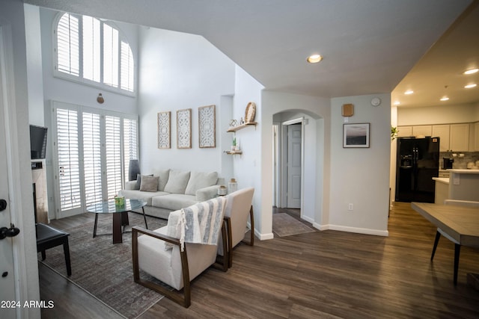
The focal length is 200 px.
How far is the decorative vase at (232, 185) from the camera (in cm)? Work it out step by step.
Endpoints: (232, 178), (232, 192)
Physical size ~ 27.3 cm
Size in pixels = 192 - 178 = 14 px
Depth = focal length * physical size / size in pixels = 200 * 27.3 / 14 = 390.0 cm
